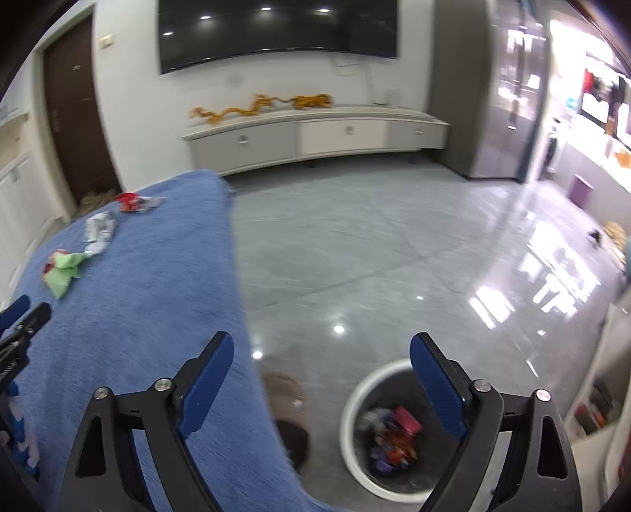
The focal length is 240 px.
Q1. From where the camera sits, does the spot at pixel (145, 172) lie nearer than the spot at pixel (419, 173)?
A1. Yes

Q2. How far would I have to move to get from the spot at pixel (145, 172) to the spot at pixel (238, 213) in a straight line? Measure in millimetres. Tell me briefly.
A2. Around 860mm.

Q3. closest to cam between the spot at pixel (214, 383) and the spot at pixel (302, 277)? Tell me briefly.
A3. The spot at pixel (214, 383) is in front.

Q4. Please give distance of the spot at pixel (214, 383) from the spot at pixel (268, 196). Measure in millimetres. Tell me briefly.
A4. It's about 1280mm.

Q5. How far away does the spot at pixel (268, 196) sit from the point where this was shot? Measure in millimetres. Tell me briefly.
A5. I'd estimate 1262mm.

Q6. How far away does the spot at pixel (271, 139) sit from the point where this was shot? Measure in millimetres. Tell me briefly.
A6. 1199mm from the camera.

